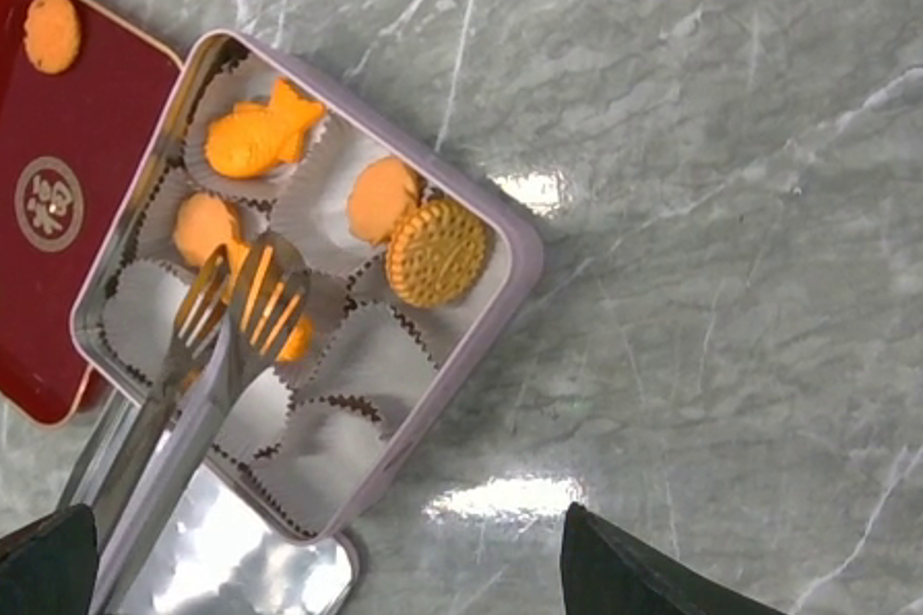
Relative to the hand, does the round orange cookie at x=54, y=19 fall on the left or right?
In this image, the round orange cookie at x=54, y=19 sits on the gripper's left.

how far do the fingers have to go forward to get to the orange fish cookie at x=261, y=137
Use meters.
The approach-axis offset between the TCP and the orange fish cookie at x=261, y=137 is 0.28 meters.

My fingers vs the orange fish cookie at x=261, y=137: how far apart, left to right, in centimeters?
The lateral offset of the orange fish cookie at x=261, y=137 from the gripper fingertips is 4 centimeters to the left.

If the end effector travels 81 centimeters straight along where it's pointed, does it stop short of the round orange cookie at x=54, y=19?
no

